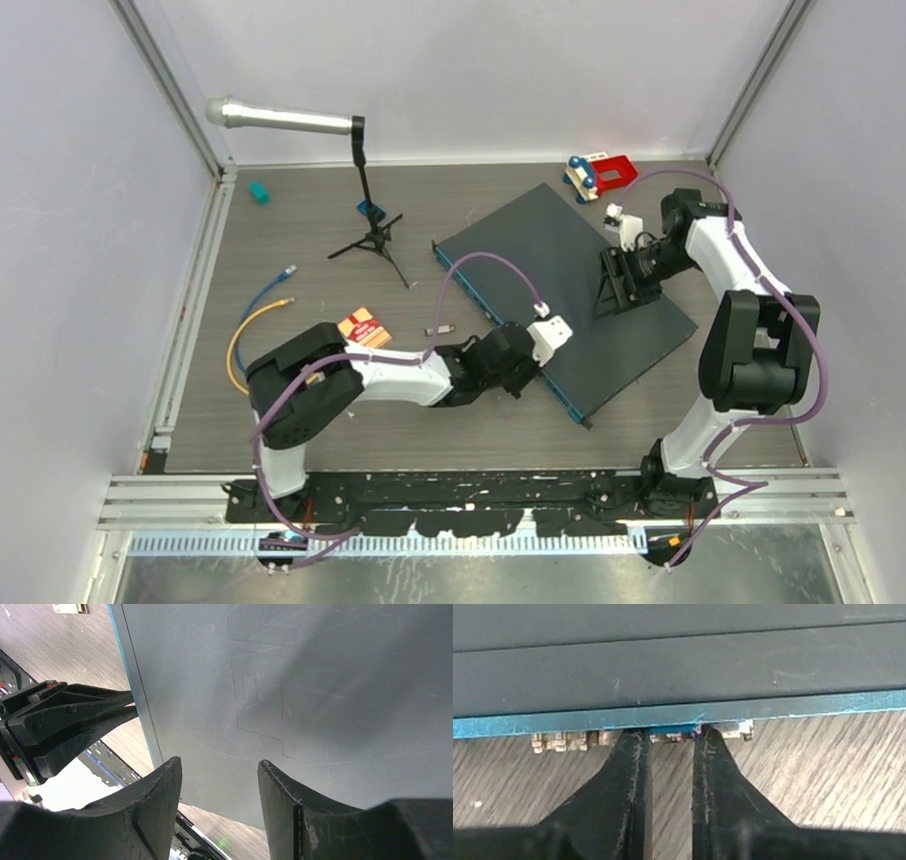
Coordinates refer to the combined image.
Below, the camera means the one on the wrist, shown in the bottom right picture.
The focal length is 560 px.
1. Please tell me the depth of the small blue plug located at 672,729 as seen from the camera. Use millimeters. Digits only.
134
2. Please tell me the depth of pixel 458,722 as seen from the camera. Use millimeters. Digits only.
132
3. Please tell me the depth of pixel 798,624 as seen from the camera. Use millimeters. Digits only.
128
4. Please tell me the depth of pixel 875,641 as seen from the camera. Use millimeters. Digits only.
128
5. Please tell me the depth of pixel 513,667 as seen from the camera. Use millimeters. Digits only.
130
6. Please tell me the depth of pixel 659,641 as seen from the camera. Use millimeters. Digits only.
129
